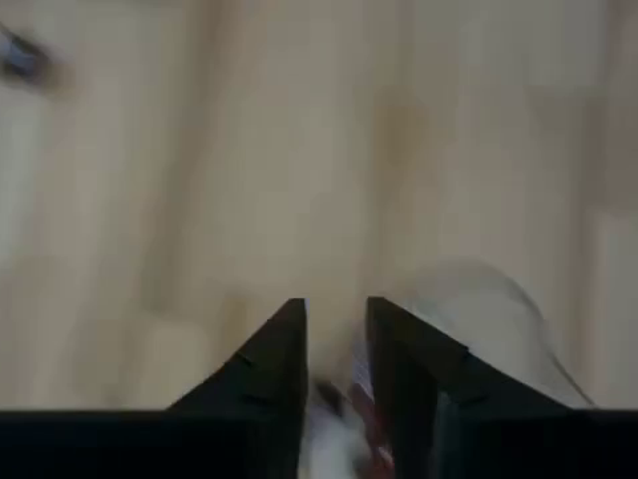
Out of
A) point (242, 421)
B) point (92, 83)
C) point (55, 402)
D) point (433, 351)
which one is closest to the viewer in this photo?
point (242, 421)

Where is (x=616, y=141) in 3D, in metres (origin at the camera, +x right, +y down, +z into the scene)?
(0.188, -0.062, 0.283)

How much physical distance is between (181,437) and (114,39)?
323mm

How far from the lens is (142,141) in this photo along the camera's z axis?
279mm

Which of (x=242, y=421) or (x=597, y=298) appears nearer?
(x=242, y=421)

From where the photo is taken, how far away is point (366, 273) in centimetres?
27.2

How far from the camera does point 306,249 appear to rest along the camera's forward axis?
273 millimetres

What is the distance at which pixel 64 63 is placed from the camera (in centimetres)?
28.5

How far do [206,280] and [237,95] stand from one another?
4.87 inches

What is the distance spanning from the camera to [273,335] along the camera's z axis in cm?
8.2

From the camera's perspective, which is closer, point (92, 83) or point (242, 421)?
point (242, 421)

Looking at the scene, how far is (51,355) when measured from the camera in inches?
10.35

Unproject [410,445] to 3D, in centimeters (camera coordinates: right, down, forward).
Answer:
(1.6, 3.7, 7.7)

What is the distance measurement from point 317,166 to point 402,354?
0.212 m

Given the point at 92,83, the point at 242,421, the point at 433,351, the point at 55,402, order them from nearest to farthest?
the point at 242,421
the point at 433,351
the point at 55,402
the point at 92,83

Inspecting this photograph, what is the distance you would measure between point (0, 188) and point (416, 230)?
0.908 feet

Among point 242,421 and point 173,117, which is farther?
point 173,117

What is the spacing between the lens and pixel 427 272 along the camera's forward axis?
10.73 inches

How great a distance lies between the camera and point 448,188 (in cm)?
27.9

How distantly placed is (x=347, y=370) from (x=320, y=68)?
0.196 m

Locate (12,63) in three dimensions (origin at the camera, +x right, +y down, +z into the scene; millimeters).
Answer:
(-205, -118, 273)

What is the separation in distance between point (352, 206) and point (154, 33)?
0.180 metres

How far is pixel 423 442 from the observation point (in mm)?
71
